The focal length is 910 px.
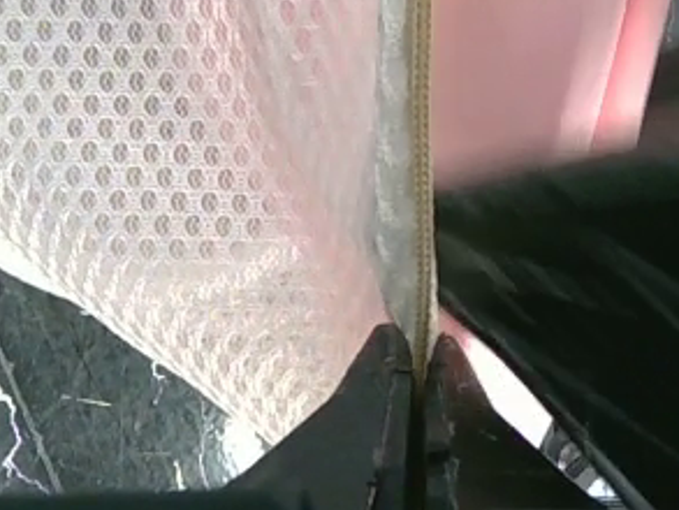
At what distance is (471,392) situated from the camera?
4.39 inches

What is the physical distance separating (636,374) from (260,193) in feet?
0.23

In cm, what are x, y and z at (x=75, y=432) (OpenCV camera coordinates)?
(-6.7, 4.5, 24.1)

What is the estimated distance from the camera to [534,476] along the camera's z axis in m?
0.09

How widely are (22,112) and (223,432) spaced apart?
5.50 inches

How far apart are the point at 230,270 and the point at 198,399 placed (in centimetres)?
11.7

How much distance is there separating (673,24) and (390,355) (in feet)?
1.15

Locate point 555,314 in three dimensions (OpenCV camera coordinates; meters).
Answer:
(0.027, 0.007, 0.111)

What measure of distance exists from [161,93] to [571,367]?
85 mm

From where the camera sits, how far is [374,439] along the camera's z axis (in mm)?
97

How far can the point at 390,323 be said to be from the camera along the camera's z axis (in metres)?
0.14

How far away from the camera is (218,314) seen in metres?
0.16

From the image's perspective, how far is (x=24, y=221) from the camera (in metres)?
0.17

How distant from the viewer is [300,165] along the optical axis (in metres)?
0.14

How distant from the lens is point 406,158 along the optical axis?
118 millimetres

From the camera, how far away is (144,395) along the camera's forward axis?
254 millimetres

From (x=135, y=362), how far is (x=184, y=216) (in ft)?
0.33

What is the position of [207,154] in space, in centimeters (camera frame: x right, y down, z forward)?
(-2.2, -1.7, 15.5)
